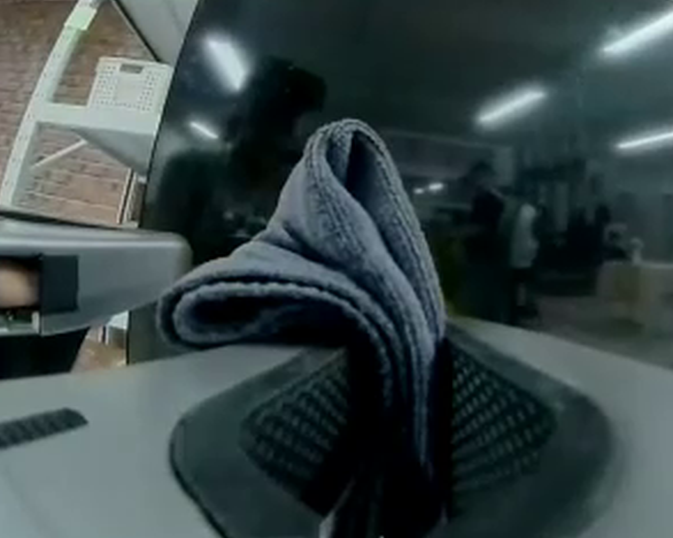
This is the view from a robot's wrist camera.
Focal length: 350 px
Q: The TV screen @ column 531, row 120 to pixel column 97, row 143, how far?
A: ~106.2 cm
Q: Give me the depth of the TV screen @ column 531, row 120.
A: ~37.0 cm
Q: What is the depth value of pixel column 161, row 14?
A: ~83.6 cm
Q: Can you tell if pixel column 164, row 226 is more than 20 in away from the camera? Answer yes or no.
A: no
